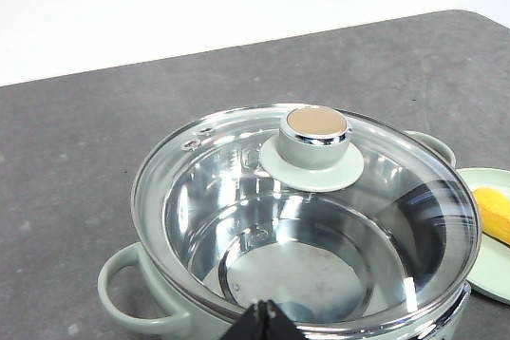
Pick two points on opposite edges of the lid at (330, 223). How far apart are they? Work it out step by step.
True size ≈ 23.2 cm
Edges: (134, 187), (476, 251)
Size in pixels = √((476 - 134)² + (251 - 187)²) = 348 px
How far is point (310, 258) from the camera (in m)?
0.412
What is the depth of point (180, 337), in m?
0.284
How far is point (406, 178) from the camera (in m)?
0.351
